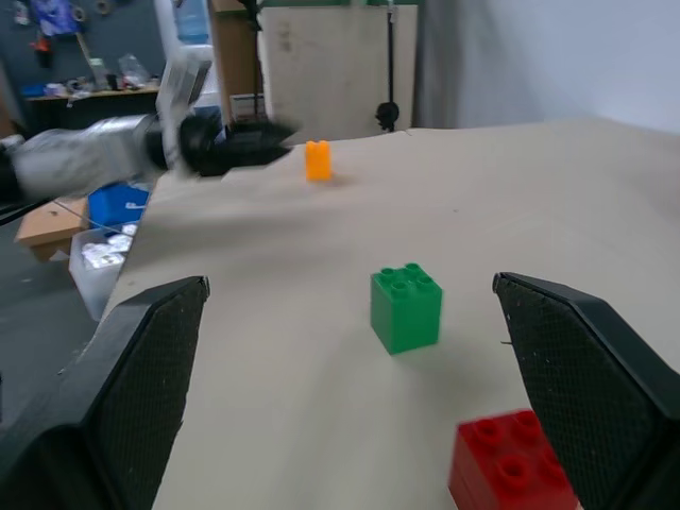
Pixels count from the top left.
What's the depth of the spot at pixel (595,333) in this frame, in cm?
Roughly 6.8 centimetres from the viewpoint.
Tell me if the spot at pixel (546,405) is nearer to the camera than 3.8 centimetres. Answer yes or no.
no
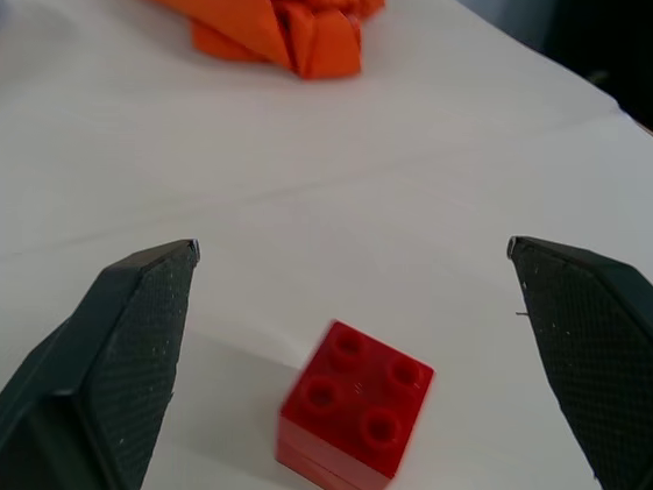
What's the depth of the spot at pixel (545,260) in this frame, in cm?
Roughly 9.1 centimetres from the viewpoint.
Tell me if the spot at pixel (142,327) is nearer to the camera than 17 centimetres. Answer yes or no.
yes
